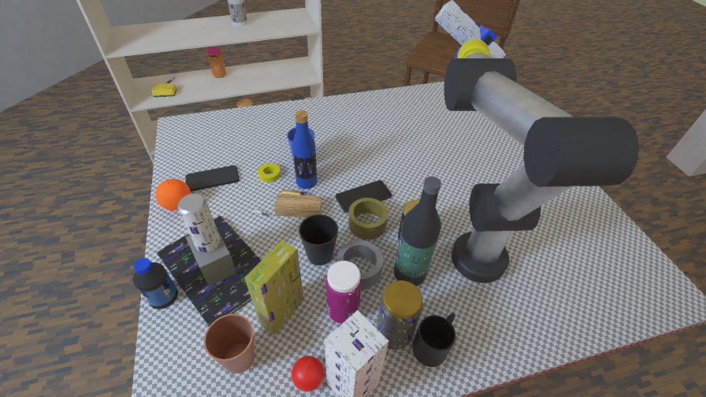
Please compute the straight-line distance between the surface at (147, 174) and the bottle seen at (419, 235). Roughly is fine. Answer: 1.8 metres
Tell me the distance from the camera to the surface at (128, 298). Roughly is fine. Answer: 1.6 metres
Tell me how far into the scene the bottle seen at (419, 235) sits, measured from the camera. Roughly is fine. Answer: 0.8 metres
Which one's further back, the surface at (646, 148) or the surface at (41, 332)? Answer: the surface at (646, 148)
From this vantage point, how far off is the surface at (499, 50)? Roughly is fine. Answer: 1.0 metres
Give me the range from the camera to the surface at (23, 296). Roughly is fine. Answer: 1.6 metres
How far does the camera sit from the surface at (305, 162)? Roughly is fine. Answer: 1.0 metres
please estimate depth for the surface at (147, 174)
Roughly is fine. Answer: 2.0 metres
